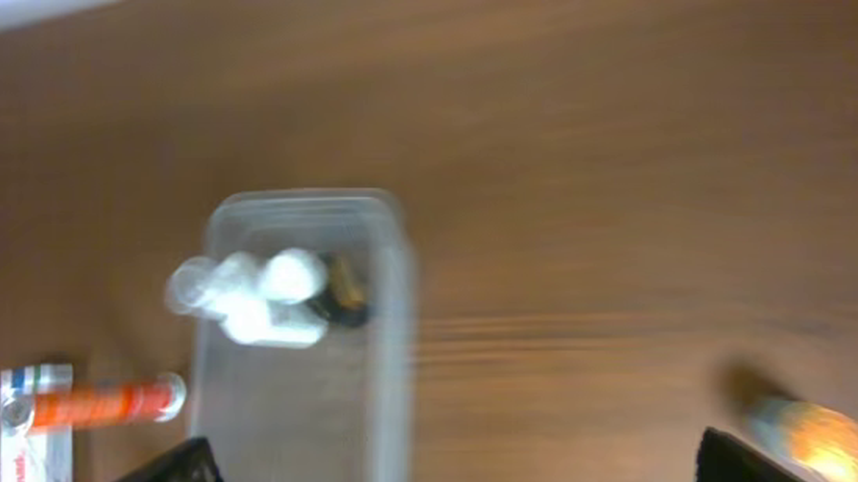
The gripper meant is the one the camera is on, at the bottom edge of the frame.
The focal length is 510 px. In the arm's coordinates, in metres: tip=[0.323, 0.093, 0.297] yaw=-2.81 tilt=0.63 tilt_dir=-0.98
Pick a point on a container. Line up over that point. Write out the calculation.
Container: at (301, 412)
Where the gripper would land: (513, 396)
Error right in the picture ≈ -0.175 m
Error up in the picture ≈ -0.016 m
Picture right, in the arm's axes = (cos(yaw), sin(yaw)) = (cos(-2.81), sin(-2.81)) = (-0.946, -0.326)
Picture up, in the arm's axes = (-sin(yaw), cos(yaw)) = (0.326, -0.946)
Move = error right × picture right + error up × picture up = -0.175 × (-0.946, -0.326) + (-0.016) × (0.326, -0.946) = (0.160, 0.072) m
New position = tip + move = (0.323, 0.093) + (0.160, 0.072) = (0.483, 0.165) m
Length of the move = √(0.160² + 0.072²) = 0.175 m
Lined up before moving (within 0.02 m)? 0.175 ≥ 0.02, so no
